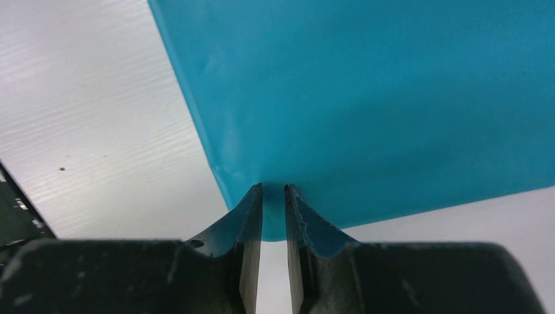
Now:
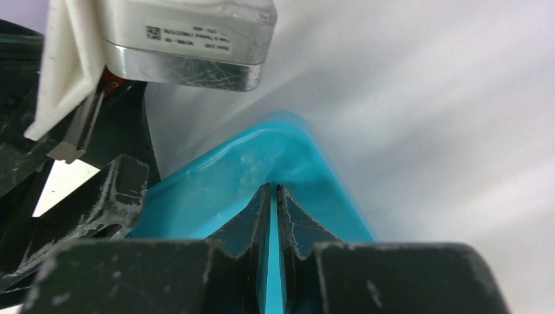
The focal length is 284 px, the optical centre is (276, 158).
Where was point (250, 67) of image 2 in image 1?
moved
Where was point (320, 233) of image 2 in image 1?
on the gripper
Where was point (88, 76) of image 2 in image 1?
moved
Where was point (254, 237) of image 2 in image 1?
on the gripper
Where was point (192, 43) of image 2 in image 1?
moved
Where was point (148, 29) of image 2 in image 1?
moved
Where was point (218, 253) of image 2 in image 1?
on the gripper
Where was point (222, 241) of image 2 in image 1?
on the gripper
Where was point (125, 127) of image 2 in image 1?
moved
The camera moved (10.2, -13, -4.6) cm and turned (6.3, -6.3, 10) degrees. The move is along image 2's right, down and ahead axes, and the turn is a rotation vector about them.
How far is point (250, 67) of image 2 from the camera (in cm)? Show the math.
Match in image 1: it moved, so can't triangulate
Depth ≈ 8.4 cm
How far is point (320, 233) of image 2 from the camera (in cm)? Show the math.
Match in image 1: it moves with the camera, so can't triangulate
Depth ≈ 8.4 cm
